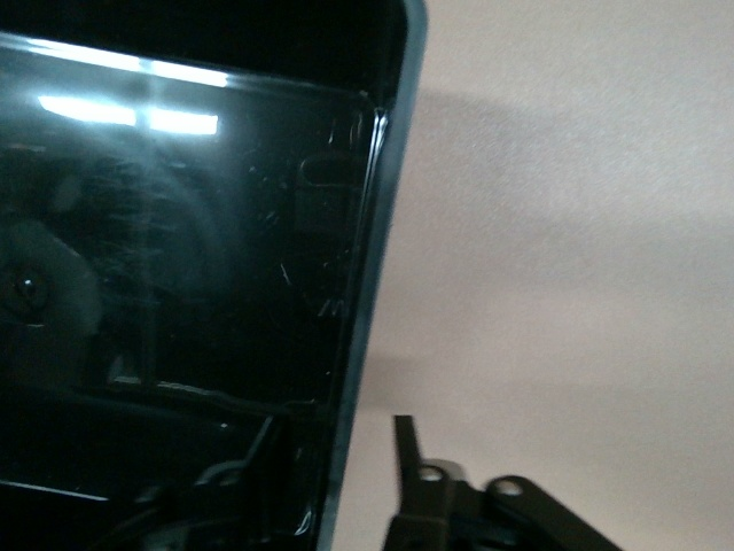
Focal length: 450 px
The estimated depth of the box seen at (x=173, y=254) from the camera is 199 mm.
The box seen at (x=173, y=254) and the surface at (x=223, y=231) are 26 mm apart.
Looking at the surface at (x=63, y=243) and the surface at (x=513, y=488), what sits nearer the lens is the surface at (x=513, y=488).
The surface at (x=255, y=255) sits 197 mm from the camera.
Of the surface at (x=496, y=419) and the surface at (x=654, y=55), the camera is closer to the surface at (x=654, y=55).
